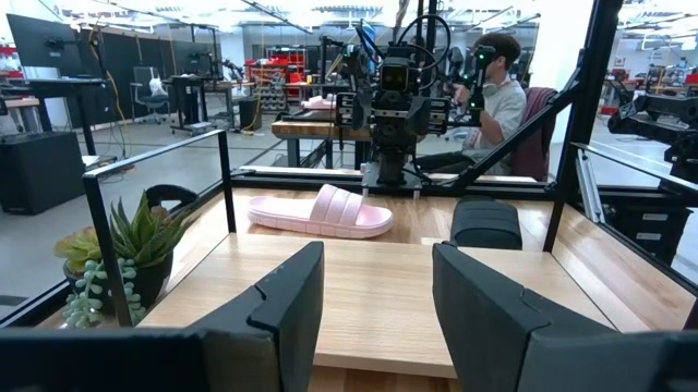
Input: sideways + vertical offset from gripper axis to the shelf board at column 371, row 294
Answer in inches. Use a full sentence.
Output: The gripper should go 0.3 inches to the right and 6.0 inches down.
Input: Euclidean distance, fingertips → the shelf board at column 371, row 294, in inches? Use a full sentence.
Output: Measured at the fingertips, my distance to the shelf board at column 371, row 294 is 9.8 inches.
